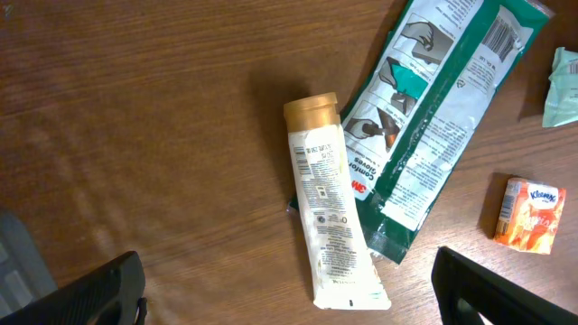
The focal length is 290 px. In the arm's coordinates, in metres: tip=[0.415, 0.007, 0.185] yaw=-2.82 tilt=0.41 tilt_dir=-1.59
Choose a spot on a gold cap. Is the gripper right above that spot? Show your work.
Gold cap: at (310, 112)
Where the gripper would land: (260, 182)
Gap right in the image ≈ 0.037 m
Gap up in the image ≈ 0.065 m
Image right, in the arm's axes = (cos(yaw), sin(yaw)) = (cos(-2.82), sin(-2.82)) = (-0.949, -0.316)
Image up, in the arm's axes = (-sin(yaw), cos(yaw)) = (0.316, -0.949)
Move = gap right × image right + gap up × image up = 0.037 × (-0.949, -0.316) + 0.065 × (0.316, -0.949) = (-0.015, -0.073) m
Goal = tip + move = (0.415, 0.007) + (-0.015, -0.073) = (0.400, -0.066) m
Length of the move = √((-0.015)² + (-0.073)²) = 0.075 m
Lined up (within 0.02 m)? 0.075 ≥ 0.02, so no
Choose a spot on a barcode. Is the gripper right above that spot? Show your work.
Barcode: at (498, 41)
Where the gripper would land: (260, 182)
Gap right in the image ≈ 0.239 m
Gap up in the image ≈ 0.144 m
Image right, in the arm's axes = (cos(yaw), sin(yaw)) = (cos(-2.82), sin(-2.82)) = (-0.949, -0.316)
Image up, in the arm's axes = (-sin(yaw), cos(yaw)) = (0.316, -0.949)
Move = gap right × image right + gap up × image up = 0.239 × (-0.949, -0.316) + 0.144 × (0.316, -0.949) = (-0.181, -0.212) m
Goal = tip + move = (0.415, 0.007) + (-0.181, -0.212) = (0.234, -0.205) m
Length of the move = √((-0.181)² + (-0.212)²) = 0.279 m
Lined up (within 0.02 m)? 0.279 ≥ 0.02, so no
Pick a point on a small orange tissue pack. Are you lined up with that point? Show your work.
Small orange tissue pack: at (533, 204)
Where the gripper would land: (260, 182)
Gap right in the image ≈ 0.289 m
Gap up in the image ≈ -0.025 m
Image right, in the arm's axes = (cos(yaw), sin(yaw)) = (cos(-2.82), sin(-2.82)) = (-0.949, -0.316)
Image up, in the arm's axes = (-sin(yaw), cos(yaw)) = (0.316, -0.949)
Move = gap right × image right + gap up × image up = 0.289 × (-0.949, -0.316) + (-0.025) × (0.316, -0.949) = (-0.282, -0.068) m
Goal = tip + move = (0.415, 0.007) + (-0.282, -0.068) = (0.133, -0.061) m
Length of the move = √((-0.282)² + (-0.068)²) = 0.290 m
Lined up (within 0.02 m)? 0.290 ≥ 0.02, so no
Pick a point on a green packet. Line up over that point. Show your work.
Green packet: at (461, 41)
Where the gripper would land: (260, 182)
Gap right in the image ≈ 0.196 m
Gap up in the image ≈ 0.141 m
Image right, in the arm's axes = (cos(yaw), sin(yaw)) = (cos(-2.82), sin(-2.82)) = (-0.949, -0.316)
Image up, in the arm's axes = (-sin(yaw), cos(yaw)) = (0.316, -0.949)
Move = gap right × image right + gap up × image up = 0.196 × (-0.949, -0.316) + 0.141 × (0.316, -0.949) = (-0.141, -0.196) m
Goal = tip + move = (0.415, 0.007) + (-0.141, -0.196) = (0.274, -0.189) m
Length of the move = √((-0.141)² + (-0.196)²) = 0.241 m
Lined up before moving (within 0.02 m)? 0.241 ≥ 0.02, so no
